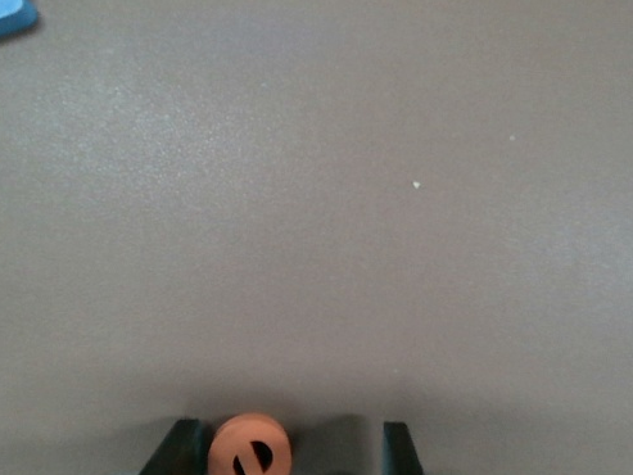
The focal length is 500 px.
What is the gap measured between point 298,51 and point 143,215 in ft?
0.245

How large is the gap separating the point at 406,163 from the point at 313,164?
32 millimetres

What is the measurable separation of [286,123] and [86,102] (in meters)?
0.064

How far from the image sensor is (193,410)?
0.156 m

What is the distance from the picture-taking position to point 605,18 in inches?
7.30

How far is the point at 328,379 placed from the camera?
162 mm

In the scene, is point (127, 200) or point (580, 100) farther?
point (580, 100)

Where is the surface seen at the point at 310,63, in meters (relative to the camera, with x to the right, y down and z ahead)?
(-0.002, -0.058, 0.171)

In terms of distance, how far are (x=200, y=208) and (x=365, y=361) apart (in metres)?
0.074

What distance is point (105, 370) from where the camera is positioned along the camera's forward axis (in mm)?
155

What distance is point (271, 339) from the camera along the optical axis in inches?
6.35

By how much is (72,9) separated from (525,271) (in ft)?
0.571

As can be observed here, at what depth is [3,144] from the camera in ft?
0.516

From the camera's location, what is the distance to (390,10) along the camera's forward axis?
17.6 centimetres

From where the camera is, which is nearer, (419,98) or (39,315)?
(39,315)

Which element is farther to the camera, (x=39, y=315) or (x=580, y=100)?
(x=580, y=100)

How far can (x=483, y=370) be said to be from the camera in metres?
0.168

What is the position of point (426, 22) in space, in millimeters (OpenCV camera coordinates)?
(39, -75, 177)

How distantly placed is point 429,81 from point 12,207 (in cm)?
14.3

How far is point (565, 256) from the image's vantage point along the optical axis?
0.175 m

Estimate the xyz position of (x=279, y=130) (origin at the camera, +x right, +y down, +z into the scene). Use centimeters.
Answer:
(-1.2, -3.5, 16.8)
